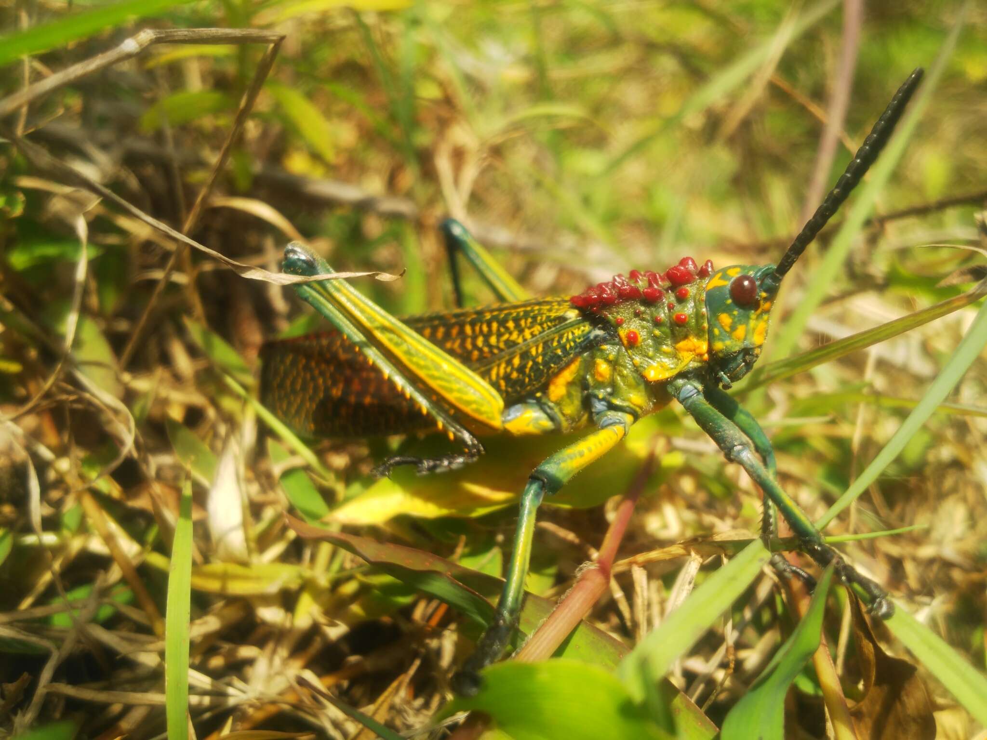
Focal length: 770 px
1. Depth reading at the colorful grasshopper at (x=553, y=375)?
Maybe 11.1 cm.
